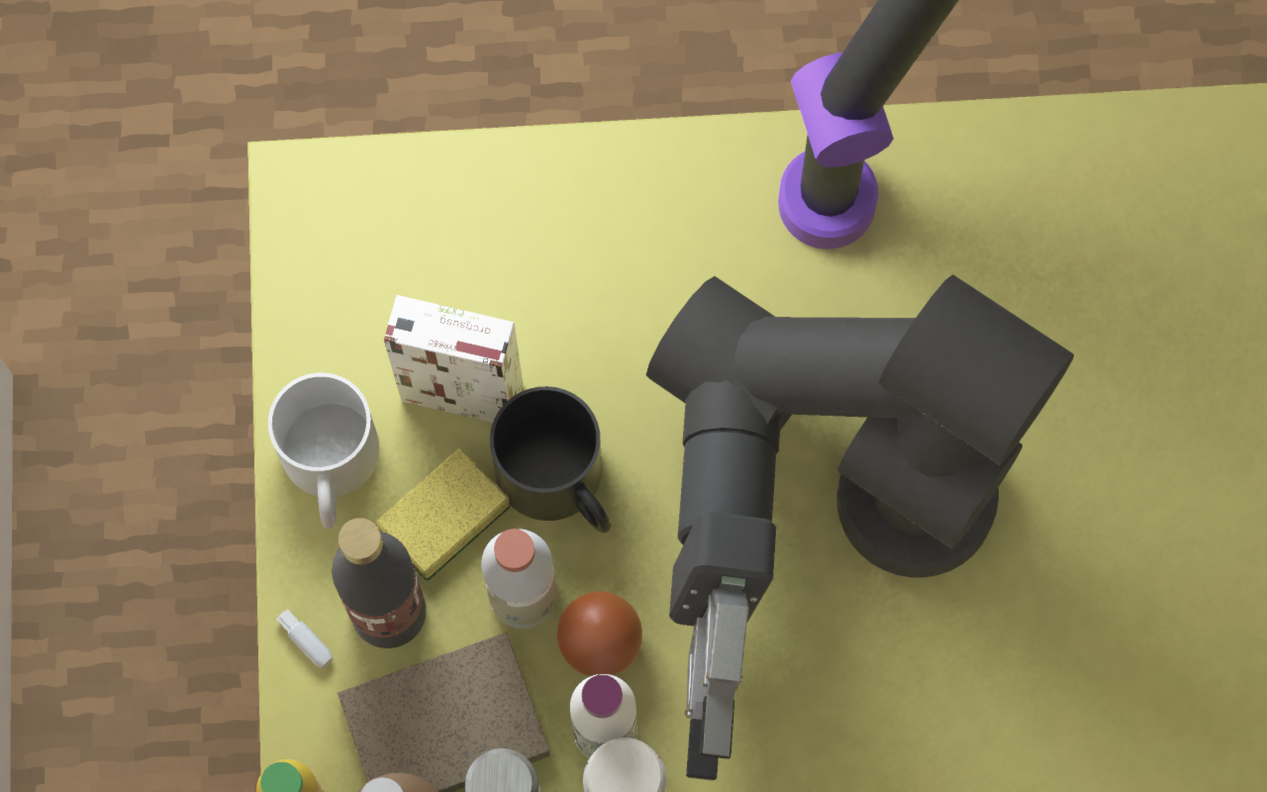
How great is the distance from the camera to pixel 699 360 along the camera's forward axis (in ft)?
7.009

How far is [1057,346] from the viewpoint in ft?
6.550

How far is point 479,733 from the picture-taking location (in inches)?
85.29

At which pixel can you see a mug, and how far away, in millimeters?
[549,455], 2252 millimeters

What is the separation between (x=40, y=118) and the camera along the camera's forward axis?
9.851 feet

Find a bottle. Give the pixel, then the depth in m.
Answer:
(377, 585), 2.055 m

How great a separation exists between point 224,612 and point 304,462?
0.629m

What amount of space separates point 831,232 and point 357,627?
0.499 metres

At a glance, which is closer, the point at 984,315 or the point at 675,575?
the point at 984,315

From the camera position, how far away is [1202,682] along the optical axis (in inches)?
86.49

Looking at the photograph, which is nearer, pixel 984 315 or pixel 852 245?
pixel 984 315

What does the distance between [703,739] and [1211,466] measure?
510 mm

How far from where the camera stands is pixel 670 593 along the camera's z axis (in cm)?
222.1

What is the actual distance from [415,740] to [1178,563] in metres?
0.619

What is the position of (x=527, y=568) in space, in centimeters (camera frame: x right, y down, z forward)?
(-7.9, 12.9, 209.1)

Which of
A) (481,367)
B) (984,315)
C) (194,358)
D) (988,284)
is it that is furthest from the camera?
(194,358)

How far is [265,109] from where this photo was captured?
9.855 ft

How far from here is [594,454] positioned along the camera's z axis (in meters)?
2.167

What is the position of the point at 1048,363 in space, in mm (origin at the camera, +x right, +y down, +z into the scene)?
(292, -23, 1973)
